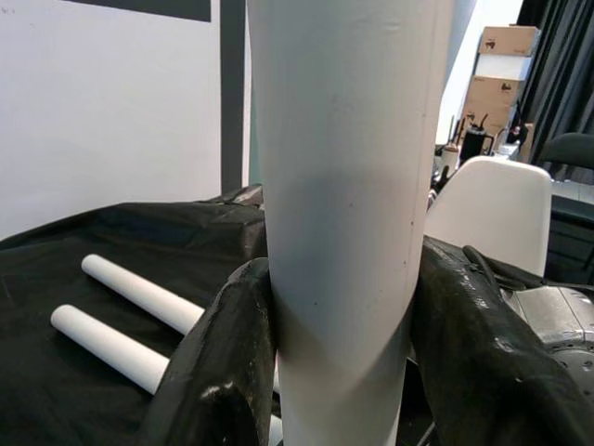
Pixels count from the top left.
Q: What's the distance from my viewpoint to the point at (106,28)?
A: About 0.499 m.
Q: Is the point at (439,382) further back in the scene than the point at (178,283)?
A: No.
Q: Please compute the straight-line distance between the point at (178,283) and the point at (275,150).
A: About 0.403 m.
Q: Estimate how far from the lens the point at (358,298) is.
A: About 0.072 m.
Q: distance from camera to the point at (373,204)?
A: About 0.065 m.
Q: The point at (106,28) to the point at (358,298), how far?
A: About 0.575 m.
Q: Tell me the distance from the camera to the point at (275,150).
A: About 0.068 m.
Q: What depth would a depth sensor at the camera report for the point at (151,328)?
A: About 0.365 m.
